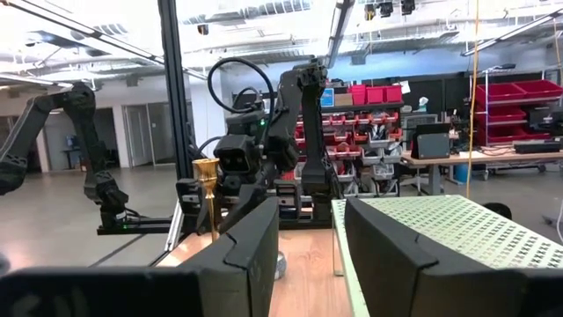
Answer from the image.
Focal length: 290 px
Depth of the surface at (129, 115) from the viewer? Roughly 5.06 m.
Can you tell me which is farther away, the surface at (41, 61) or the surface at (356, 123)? The surface at (41, 61).
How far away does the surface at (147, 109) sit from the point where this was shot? Roughly 5.06 m.
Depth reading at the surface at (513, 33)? Roughly 4.44 m.
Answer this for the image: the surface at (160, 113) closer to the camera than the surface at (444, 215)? No.
